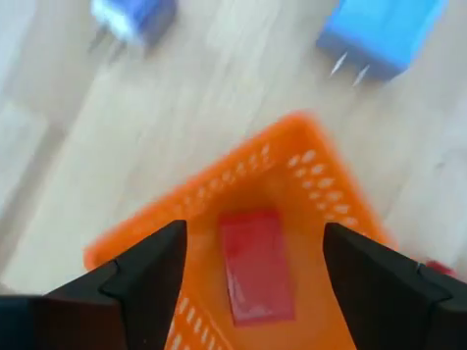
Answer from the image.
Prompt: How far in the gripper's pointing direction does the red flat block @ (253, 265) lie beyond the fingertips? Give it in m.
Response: Around 0.044 metres.

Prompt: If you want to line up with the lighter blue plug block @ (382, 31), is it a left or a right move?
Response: Right.

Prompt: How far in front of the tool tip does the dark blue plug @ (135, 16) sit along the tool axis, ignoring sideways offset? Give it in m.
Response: Around 0.076 metres.

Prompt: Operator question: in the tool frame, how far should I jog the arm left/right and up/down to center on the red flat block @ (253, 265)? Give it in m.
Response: Right 0.005 metres, down 0.043 metres.

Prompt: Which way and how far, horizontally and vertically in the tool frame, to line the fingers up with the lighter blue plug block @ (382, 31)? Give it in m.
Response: Right 0.065 metres, up 0.070 metres.

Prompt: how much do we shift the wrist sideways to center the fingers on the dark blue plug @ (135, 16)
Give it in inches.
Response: Left 2.1 inches.

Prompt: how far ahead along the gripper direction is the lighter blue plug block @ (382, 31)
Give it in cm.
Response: Around 7.0 centimetres.

